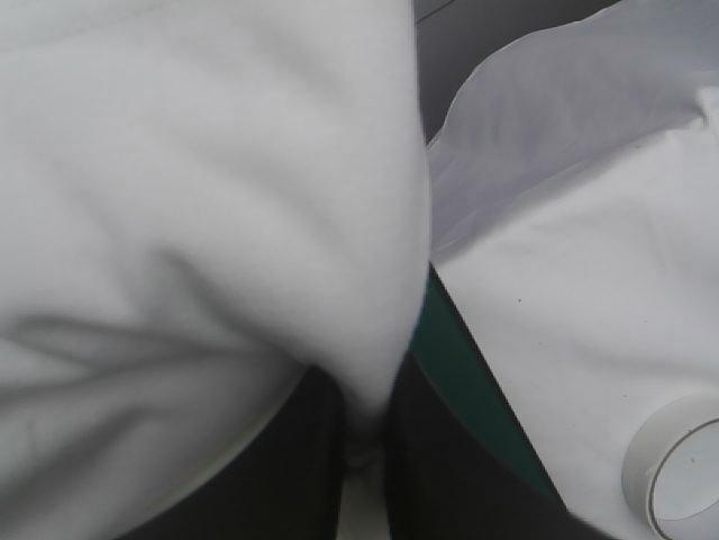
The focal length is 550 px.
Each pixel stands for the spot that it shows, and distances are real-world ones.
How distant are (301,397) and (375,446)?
0.02 meters

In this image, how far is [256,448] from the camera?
8.0 cm

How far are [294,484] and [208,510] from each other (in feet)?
0.04

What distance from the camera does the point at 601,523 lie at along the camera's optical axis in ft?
0.80

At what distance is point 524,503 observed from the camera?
6.7 cm

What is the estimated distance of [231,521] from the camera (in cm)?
6.1

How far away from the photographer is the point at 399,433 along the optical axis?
8.7cm

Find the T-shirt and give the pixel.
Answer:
(203, 169)

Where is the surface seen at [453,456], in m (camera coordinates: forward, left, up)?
(0.078, -0.013, -0.030)

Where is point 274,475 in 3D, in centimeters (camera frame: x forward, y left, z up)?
(7.3, 1.1, -3.0)

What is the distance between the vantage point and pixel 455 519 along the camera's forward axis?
62 millimetres

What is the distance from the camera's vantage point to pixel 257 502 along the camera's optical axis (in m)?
0.07

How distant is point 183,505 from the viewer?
0.07 meters
